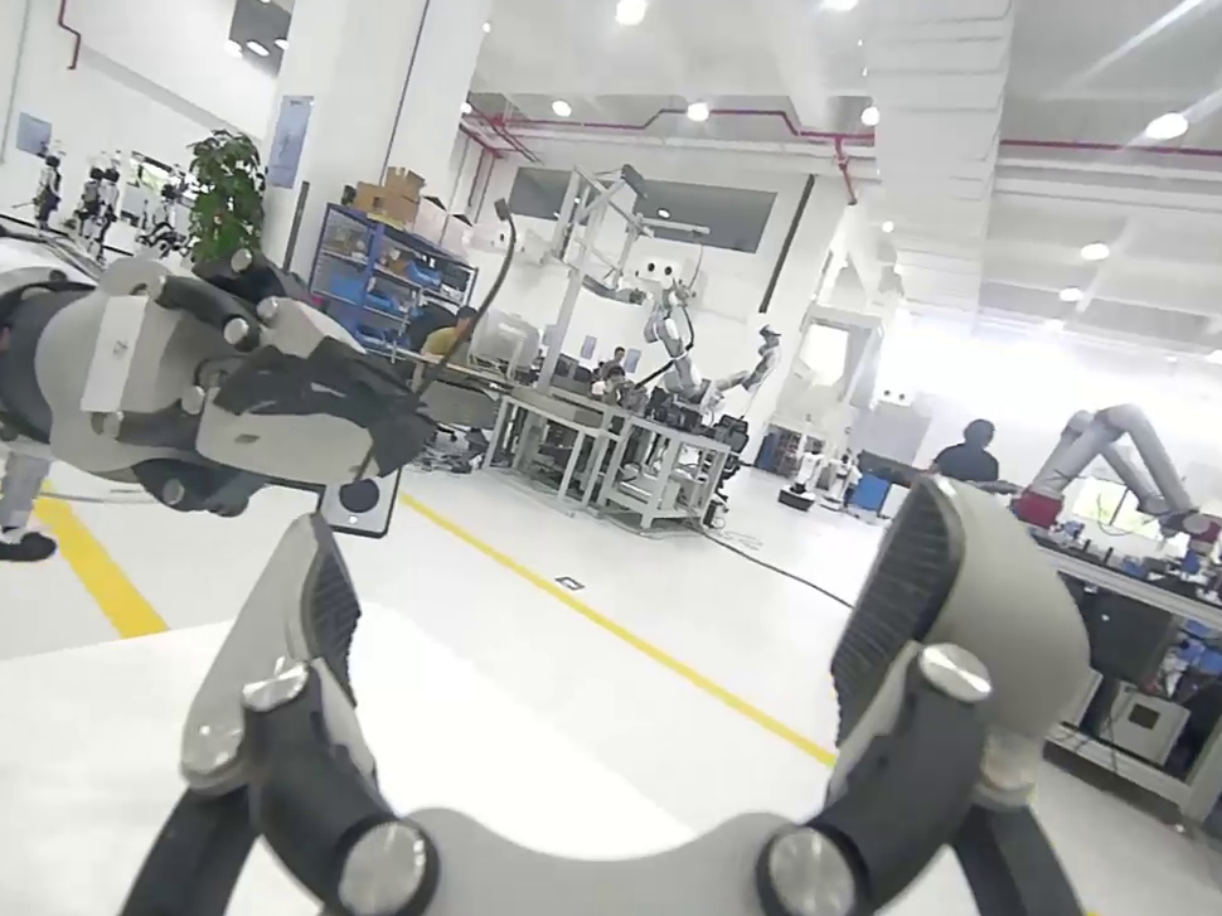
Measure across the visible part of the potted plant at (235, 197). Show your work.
Real span ~ 50.2 cm
Opposite edges: (196, 196), (262, 198)
Span in the image = sqrt((262 - 196)**2 + (198 - 196)**2) = 66 px
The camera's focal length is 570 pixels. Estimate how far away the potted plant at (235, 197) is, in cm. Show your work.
Distance from the camera = focal length * real span / span in the image = 570 * 50.2 / 66 = 433.5 cm
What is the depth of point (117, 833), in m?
0.301
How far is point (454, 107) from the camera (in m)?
4.868
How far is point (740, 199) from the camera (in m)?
6.595
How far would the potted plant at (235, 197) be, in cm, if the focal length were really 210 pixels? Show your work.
Distance from the camera = focal length * real span / span in the image = 210 * 50.2 / 66 = 159.7 cm
